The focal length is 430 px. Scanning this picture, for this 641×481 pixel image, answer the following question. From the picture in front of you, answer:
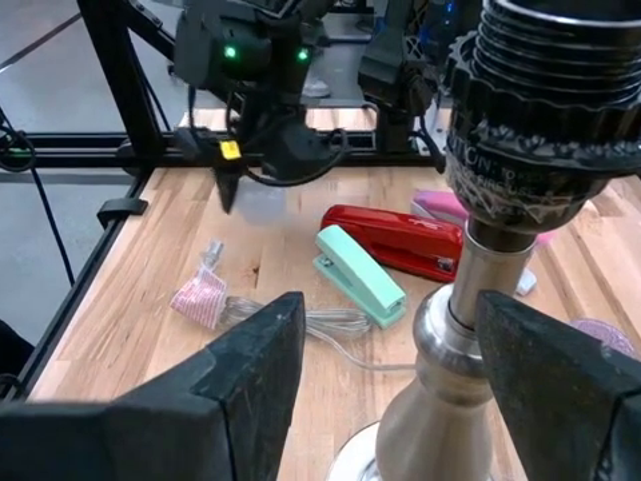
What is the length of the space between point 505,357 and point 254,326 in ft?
0.171

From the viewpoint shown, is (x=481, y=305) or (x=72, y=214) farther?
(x=72, y=214)

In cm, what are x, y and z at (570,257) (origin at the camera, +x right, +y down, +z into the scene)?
(29.1, 1.9, 47.9)

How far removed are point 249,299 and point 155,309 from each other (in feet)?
0.314

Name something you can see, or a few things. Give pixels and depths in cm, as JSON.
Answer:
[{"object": "bulb", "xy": [257, 202], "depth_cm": 58.1}]

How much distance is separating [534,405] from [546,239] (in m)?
0.484

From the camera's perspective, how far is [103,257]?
51.8cm

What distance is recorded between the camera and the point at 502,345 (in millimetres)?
89

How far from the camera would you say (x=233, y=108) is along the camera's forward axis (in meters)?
0.435

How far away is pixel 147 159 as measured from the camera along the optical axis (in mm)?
634

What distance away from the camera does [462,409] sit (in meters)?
0.156

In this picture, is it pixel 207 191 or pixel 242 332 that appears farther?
pixel 207 191

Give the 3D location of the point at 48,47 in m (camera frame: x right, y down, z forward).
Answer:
(-1.635, -1.167, 2.710)

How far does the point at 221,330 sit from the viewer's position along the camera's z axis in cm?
43.4

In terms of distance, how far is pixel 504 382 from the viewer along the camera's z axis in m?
0.089

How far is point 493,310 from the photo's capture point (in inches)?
3.66

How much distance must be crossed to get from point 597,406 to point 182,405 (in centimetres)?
5.8

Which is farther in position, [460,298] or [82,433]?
[460,298]
